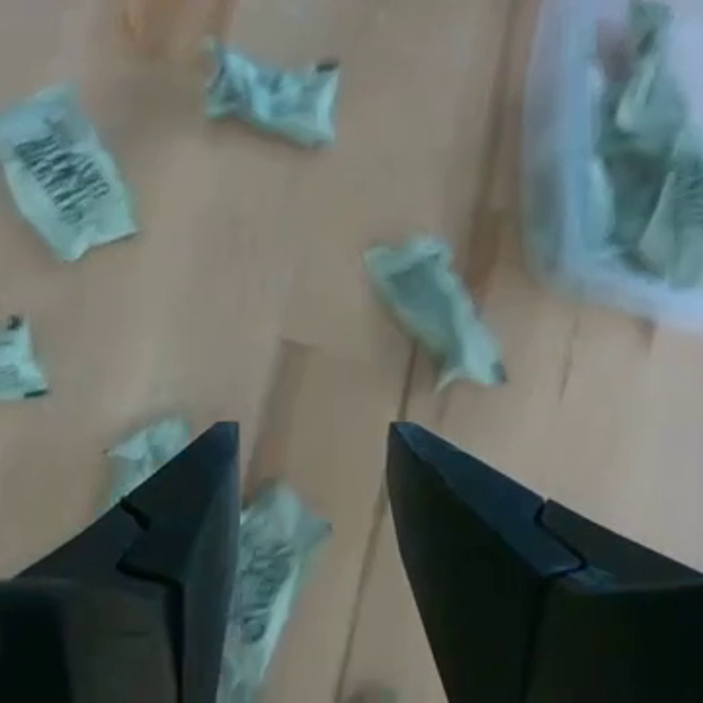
### Is the pointing axis of your fingers within 3.1 centimetres of the packet at (270, 553)?
[1] No [2] Yes
1

### Along the gripper's forward direction, how far do the fingertips have left to the packet at (270, 553)?
[1] 9 centimetres [2] 6 centimetres
2

